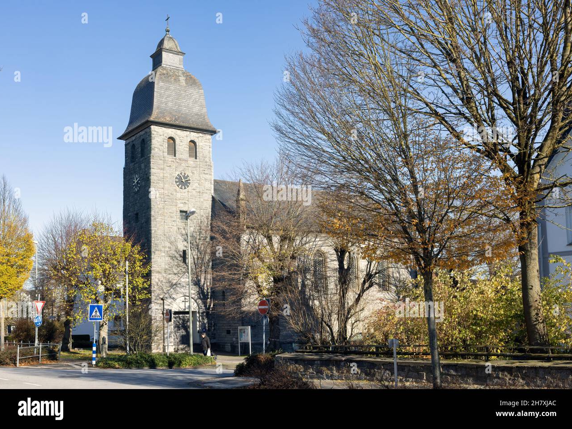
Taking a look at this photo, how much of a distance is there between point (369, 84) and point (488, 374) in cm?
679

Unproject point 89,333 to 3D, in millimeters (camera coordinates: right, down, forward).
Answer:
(-17105, 10345, 49908)

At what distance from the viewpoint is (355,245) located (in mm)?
13052

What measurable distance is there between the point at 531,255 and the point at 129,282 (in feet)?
93.9

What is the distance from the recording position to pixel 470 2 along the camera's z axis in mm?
12250

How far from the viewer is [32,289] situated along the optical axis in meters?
55.8

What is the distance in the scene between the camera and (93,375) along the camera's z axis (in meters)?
19.2

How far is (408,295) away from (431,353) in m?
7.44

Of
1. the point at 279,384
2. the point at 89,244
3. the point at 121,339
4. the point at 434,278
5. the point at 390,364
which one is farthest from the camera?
the point at 89,244

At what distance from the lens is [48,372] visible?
21.3 meters

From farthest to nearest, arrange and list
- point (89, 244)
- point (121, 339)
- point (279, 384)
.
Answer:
point (89, 244) > point (121, 339) > point (279, 384)

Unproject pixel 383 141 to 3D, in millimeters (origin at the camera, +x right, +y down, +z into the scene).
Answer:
(1979, -1482, 11668)

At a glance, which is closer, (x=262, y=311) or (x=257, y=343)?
(x=262, y=311)

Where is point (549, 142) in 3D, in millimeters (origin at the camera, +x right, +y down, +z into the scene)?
(6162, -1692, 13402)

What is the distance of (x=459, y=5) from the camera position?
12.2 metres

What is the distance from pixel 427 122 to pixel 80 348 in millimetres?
36984

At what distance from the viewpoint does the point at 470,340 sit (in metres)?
15.1

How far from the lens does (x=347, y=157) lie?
12388 millimetres

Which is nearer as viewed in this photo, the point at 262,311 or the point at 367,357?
the point at 367,357

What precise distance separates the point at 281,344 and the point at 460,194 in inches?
1027

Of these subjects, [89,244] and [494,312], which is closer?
[494,312]

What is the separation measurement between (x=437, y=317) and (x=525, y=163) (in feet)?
15.4

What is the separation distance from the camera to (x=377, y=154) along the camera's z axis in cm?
1171
